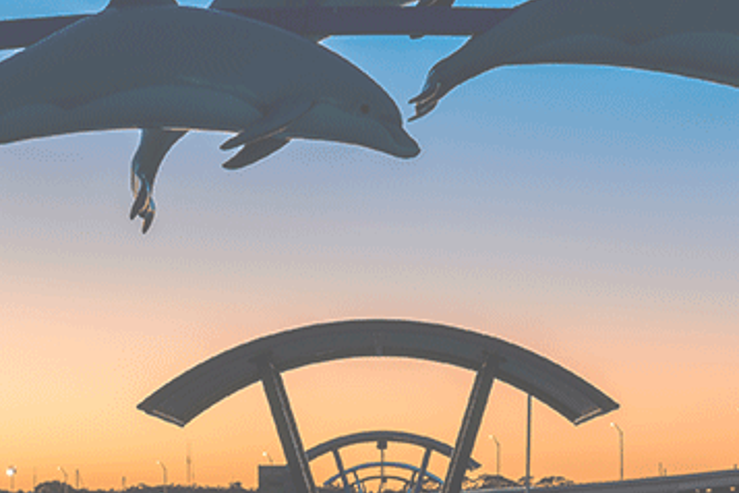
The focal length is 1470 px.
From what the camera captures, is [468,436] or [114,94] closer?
[114,94]

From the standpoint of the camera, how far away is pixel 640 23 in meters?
5.38

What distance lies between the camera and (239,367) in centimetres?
1734

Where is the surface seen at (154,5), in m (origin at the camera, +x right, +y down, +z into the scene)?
(-0.86, -0.96, 5.84)

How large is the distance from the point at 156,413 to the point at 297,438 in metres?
1.73

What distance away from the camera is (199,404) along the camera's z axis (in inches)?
692

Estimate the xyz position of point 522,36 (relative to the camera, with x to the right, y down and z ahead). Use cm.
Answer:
(56, -77, 541)

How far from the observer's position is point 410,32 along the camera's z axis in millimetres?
6240

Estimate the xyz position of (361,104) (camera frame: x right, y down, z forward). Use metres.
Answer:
(-0.03, -0.51, 5.32)

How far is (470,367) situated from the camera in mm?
17446

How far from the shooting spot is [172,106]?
5.32 meters

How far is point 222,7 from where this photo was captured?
6376mm

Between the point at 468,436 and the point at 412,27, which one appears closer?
the point at 412,27

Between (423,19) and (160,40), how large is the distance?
52.5 inches

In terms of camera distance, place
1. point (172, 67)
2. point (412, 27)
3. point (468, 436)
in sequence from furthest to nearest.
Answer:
point (468, 436), point (412, 27), point (172, 67)

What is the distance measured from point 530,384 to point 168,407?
4248 mm

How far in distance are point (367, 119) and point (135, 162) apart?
1735 millimetres

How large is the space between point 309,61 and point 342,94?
17 cm

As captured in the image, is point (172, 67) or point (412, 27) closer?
point (172, 67)

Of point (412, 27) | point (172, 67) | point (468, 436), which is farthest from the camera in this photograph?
point (468, 436)

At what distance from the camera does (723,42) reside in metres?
5.38

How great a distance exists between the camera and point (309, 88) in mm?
5302

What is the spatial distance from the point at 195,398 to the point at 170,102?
12.4 meters
